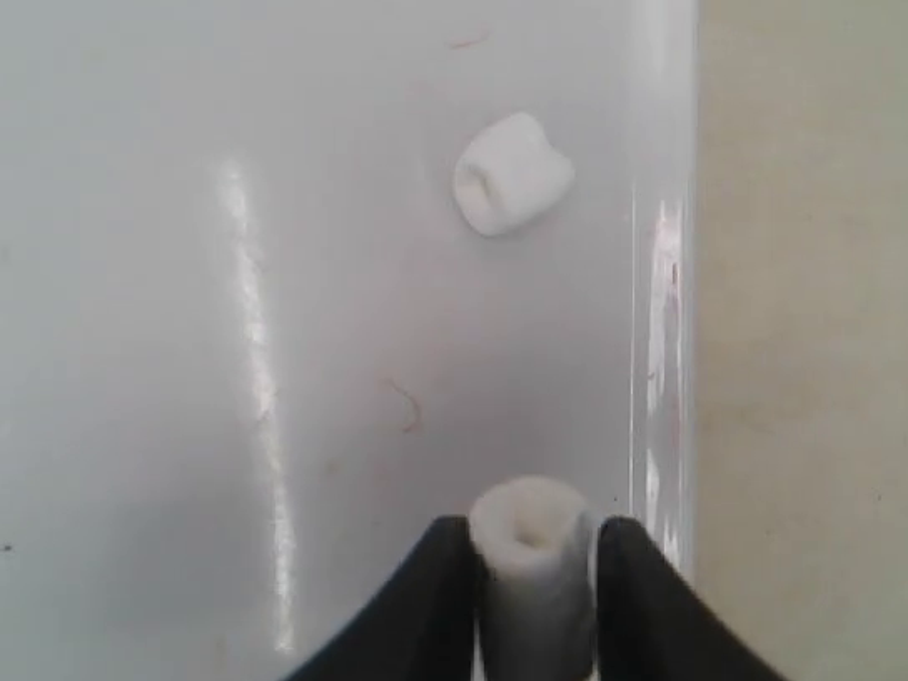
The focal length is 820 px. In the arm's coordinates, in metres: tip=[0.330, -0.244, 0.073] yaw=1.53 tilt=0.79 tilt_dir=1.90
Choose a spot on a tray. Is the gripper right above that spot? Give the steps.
Tray: at (169, 413)
Going straight down, the gripper lands at: (543, 575)
Offset right in the picture ≈ -0.025 m
Offset up in the picture ≈ 0.017 m
Picture right, in the arm's axes = (cos(yaw), sin(yaw)) = (cos(1.53), sin(1.53)) = (0.041, 0.999)
Picture up, in the arm's axes = (-sin(yaw), cos(yaw)) = (-0.999, 0.041)
Move = offset right * picture right + offset up * picture up = -0.025 * (0.041, 0.999) + 0.017 * (-0.999, 0.041) = (-0.018, -0.024) m
Target = tip + move = (0.330, -0.244) + (-0.018, -0.024) = (0.312, -0.268) m
Distance to move = sqrt((-0.018)^2 + (-0.024)^2) = 0.030 m
Lined up (within 0.02 m)? 0.030 >= 0.02, so no
